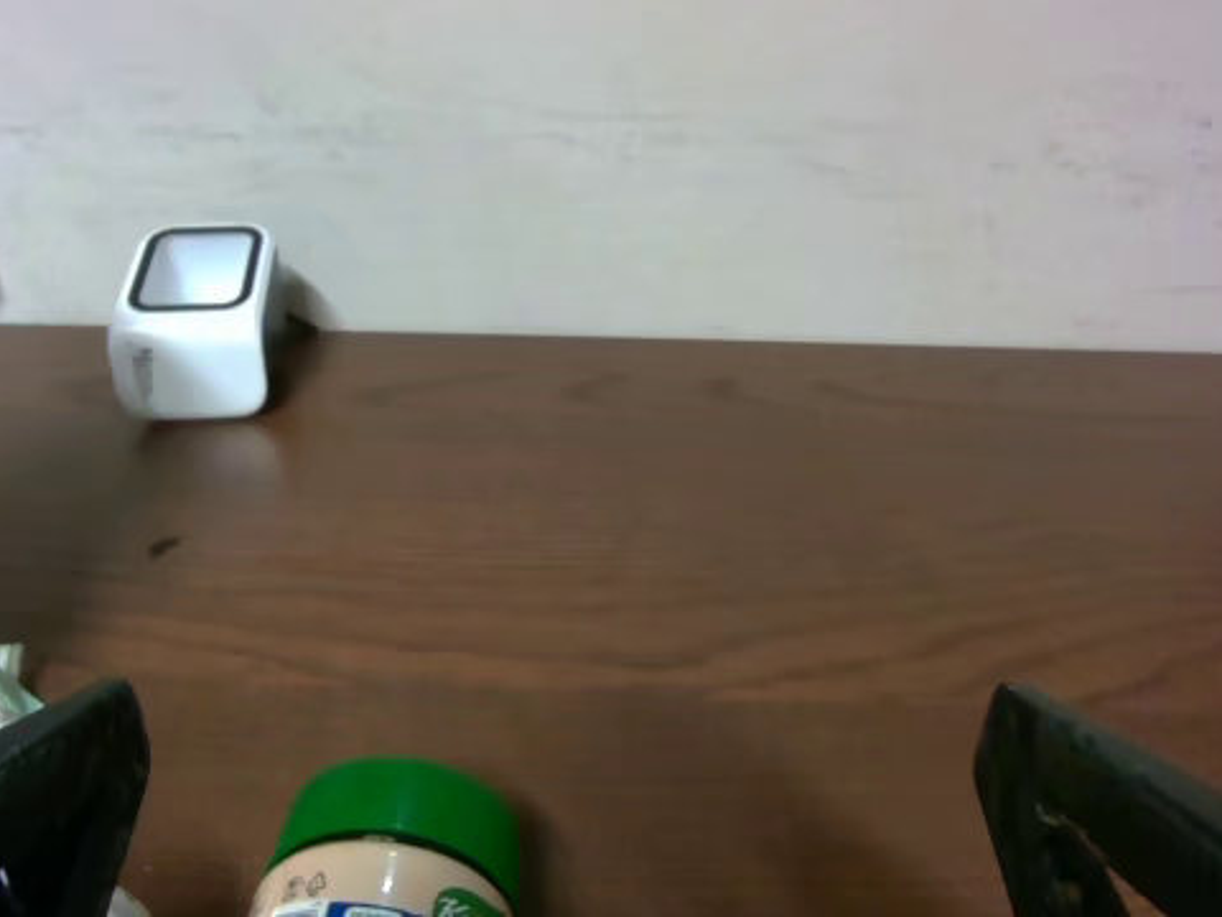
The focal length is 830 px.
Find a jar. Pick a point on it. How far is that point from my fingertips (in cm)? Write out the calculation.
Where the fingertips would meet: pixel (550, 758), depth ≈ 9.5 cm
Jar: pixel (398, 844), depth ≈ 19.4 cm
Forward = object depth − fingertip depth = 19.4 − 9.5 = 9.9 cm
Right of the fingertips ≈ -3.6 cm
Down from the fingertips ≈ 5.7 cm
Total distance = √(forward² + right² + down²) = √(9.9² + (-3.6)² + 5.7²) = 12.0 cm
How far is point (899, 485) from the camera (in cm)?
45.0
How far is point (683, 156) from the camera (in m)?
0.549
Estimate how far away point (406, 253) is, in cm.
59.1
